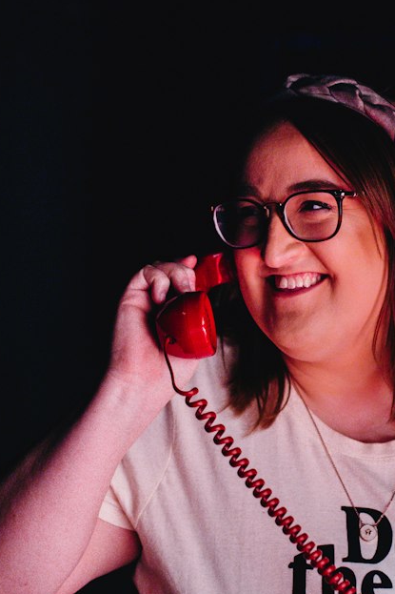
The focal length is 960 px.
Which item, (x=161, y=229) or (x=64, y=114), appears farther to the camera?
(x=161, y=229)

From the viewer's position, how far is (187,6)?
215 inches

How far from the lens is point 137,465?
3.94ft

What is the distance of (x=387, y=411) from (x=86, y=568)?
44 cm

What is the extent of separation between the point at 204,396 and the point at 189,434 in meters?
0.06

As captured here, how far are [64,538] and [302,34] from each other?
16.6 ft

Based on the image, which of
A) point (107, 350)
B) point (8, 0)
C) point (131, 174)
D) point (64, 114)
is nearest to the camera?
point (107, 350)

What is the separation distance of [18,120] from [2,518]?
2.43m

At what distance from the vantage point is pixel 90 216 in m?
4.60

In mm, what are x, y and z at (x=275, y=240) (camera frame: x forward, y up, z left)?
(1228, 72, -100)

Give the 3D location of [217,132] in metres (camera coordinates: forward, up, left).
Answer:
(5.64, 0.97, -0.12)

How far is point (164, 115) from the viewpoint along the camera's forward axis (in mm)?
5397

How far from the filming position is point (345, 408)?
1.29 m

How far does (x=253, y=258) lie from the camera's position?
1253mm

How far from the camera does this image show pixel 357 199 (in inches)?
49.9

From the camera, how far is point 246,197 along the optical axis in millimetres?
1281

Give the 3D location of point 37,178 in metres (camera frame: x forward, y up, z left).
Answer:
(3.67, 0.44, 0.60)

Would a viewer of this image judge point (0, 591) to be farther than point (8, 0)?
No

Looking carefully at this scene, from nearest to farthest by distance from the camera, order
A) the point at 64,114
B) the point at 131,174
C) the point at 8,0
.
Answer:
1. the point at 8,0
2. the point at 64,114
3. the point at 131,174

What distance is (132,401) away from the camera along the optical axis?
1151mm

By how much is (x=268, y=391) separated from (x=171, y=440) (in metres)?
0.15

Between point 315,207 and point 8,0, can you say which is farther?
point 8,0

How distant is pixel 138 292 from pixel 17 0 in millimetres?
2519
